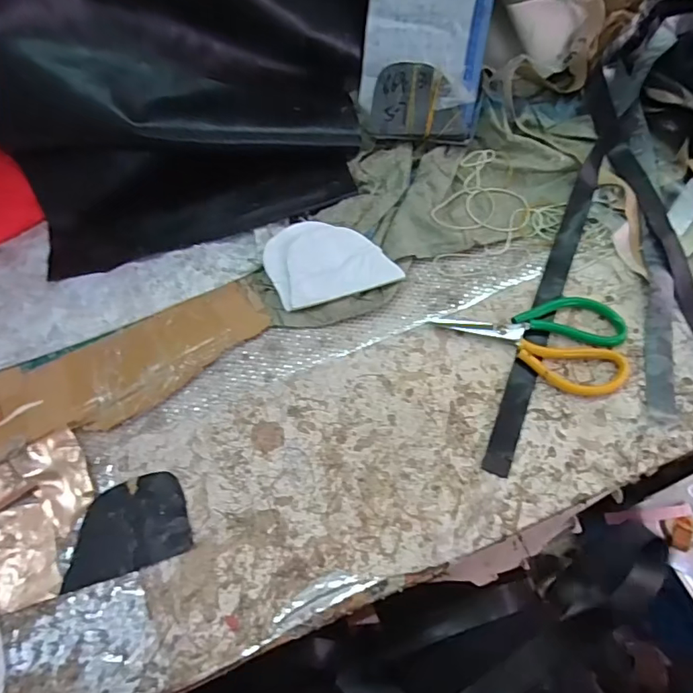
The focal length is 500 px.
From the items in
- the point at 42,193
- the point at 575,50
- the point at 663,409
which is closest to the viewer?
the point at 663,409

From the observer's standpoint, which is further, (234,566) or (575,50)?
(575,50)

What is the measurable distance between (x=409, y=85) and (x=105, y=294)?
1.421 feet

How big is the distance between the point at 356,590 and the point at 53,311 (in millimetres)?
427

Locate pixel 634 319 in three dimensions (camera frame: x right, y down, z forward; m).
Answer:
(0.299, -0.027, 0.518)

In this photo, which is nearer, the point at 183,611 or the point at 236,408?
the point at 183,611

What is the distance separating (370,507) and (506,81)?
540mm

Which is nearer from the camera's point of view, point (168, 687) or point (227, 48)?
point (168, 687)

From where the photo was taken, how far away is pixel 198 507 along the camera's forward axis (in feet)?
1.487

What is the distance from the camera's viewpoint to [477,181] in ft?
1.980

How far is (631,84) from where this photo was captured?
23.58 inches

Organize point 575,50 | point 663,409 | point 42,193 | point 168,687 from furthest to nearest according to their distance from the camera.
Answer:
point 575,50
point 42,193
point 663,409
point 168,687

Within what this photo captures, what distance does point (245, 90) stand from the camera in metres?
0.617

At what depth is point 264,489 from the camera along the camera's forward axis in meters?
0.458

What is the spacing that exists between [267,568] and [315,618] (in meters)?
0.056

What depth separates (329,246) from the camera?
0.554m

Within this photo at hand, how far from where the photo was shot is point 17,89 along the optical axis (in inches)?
19.29

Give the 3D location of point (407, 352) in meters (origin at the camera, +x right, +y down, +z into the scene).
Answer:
(0.063, 0.006, 0.517)

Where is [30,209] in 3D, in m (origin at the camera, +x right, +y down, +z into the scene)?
(-0.368, -0.160, 0.582)

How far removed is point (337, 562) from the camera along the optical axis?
0.423 metres

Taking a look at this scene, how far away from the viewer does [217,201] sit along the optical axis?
587mm

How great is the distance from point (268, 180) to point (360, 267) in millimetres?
154

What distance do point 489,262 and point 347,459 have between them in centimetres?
27.4
